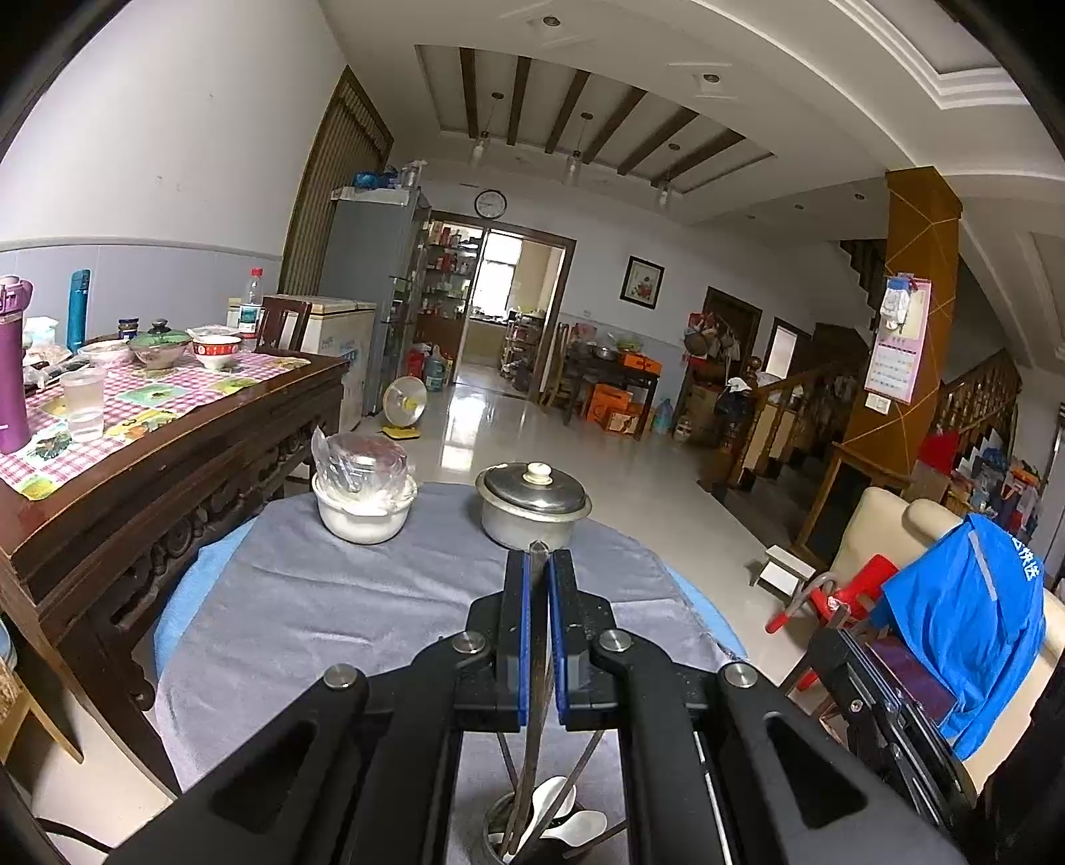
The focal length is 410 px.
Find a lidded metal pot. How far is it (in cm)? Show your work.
Location: (532, 509)
Opposite edges: (481, 506), (591, 506)
Span in the image = 591 − 481 = 110 px
Real span ≈ 20.1 cm
Distance = focal length × real span / span in the image = 410 × 20.1 / 110 = 74.9 cm
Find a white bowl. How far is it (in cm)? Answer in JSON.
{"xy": [363, 522], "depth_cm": 59.6}
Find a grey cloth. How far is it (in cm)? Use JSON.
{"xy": [319, 599], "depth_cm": 48.0}
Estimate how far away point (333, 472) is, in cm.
57.9
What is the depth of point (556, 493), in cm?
73.1
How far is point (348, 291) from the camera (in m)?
2.665
